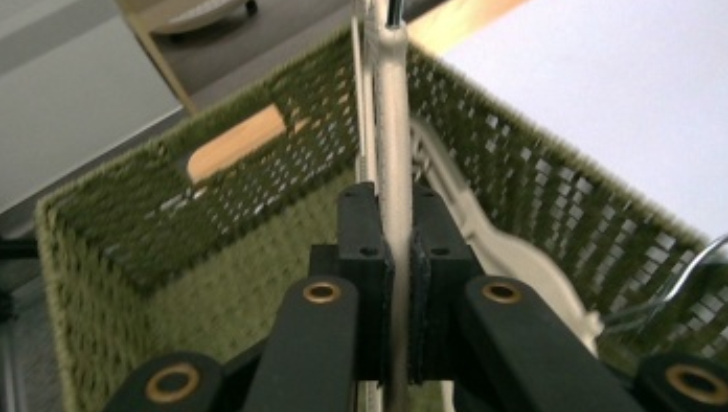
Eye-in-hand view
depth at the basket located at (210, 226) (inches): 14.1
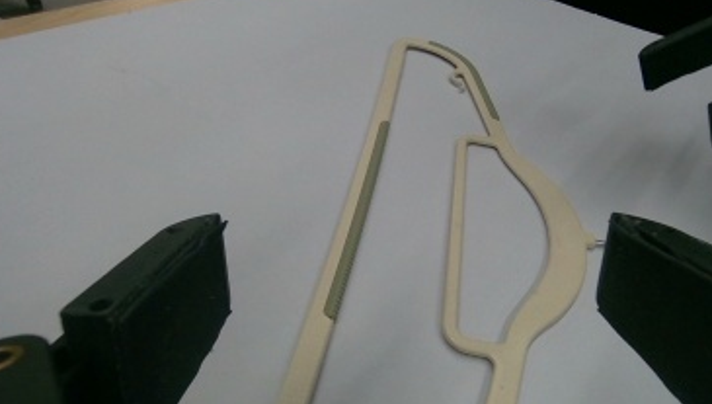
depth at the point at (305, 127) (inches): 10.8
